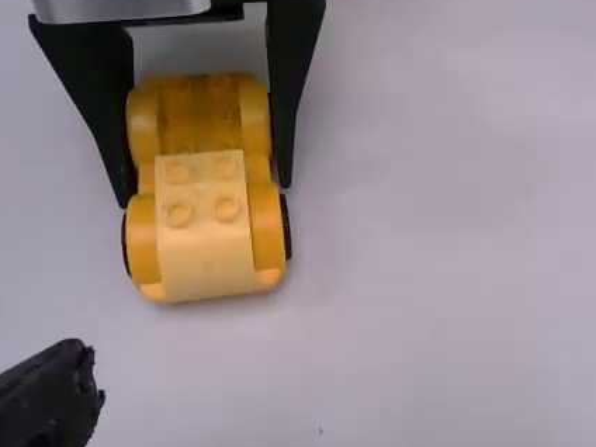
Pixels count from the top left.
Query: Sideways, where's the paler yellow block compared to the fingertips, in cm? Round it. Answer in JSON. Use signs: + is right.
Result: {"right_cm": -5}
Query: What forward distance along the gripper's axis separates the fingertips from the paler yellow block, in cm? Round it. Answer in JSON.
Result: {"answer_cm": 9}
